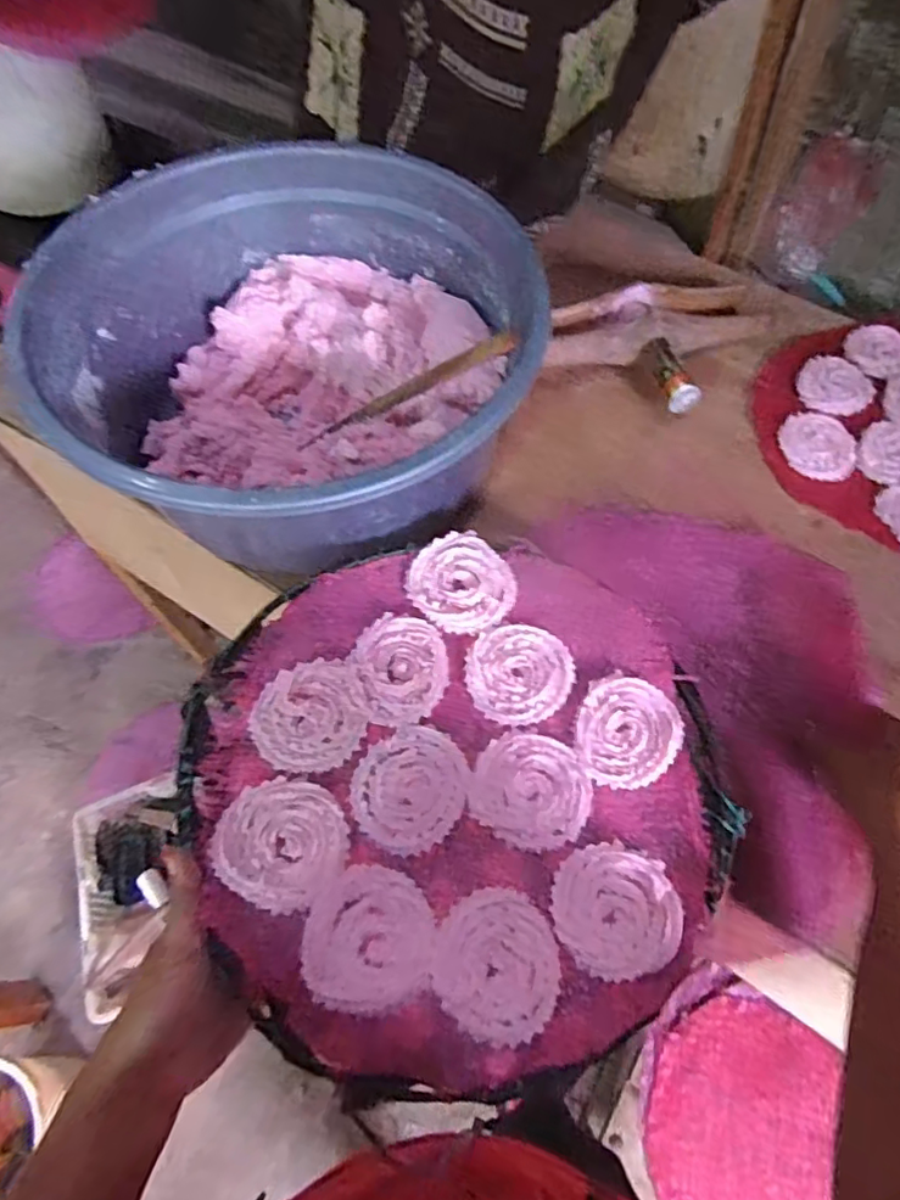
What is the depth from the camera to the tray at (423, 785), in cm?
45.8
